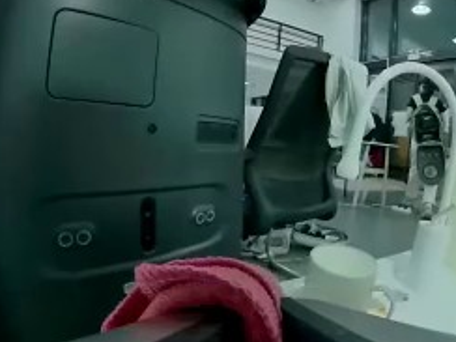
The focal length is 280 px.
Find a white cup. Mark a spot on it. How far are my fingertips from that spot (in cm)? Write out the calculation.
Where the fingertips would meet: pixel (279, 294), depth ≈ 11.0 cm
White cup: pixel (341, 277), depth ≈ 28.8 cm
Forward = object depth - fingertip depth = 28.8 - 11.0 = 17.8 cm
Right of the fingertips ≈ 7.9 cm
Down from the fingertips ≈ 6.9 cm
Straight-line distance = √(forward² + right² + down²) = √(17.8² + 7.9² + 6.9²) = 20.7 cm
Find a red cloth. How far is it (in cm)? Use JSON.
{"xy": [174, 281], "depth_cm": 9.5}
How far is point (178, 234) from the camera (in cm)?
48.9
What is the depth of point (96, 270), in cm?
38.4
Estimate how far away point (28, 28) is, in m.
0.285
